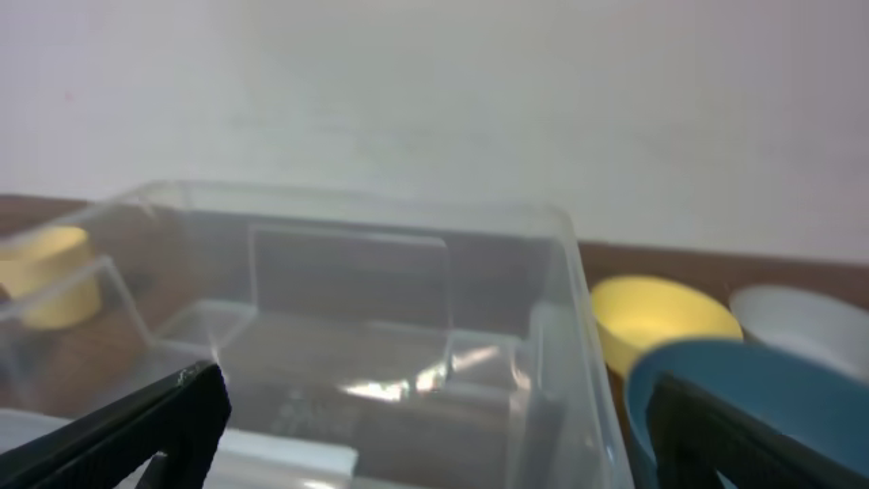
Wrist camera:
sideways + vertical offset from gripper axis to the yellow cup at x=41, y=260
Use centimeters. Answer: 29.2 cm left; 7.6 cm down
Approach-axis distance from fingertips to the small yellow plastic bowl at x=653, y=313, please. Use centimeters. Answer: Around 29.9 cm
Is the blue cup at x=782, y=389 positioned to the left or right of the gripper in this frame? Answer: Right
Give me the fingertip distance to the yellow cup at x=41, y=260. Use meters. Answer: Around 0.371 m
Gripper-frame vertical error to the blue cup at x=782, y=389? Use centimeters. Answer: 14.5 cm down
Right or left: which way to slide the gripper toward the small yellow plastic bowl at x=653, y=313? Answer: Right
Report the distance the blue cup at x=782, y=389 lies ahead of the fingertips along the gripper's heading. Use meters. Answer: Around 0.162 m
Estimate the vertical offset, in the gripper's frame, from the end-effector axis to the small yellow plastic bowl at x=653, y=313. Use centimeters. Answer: 17.4 cm down
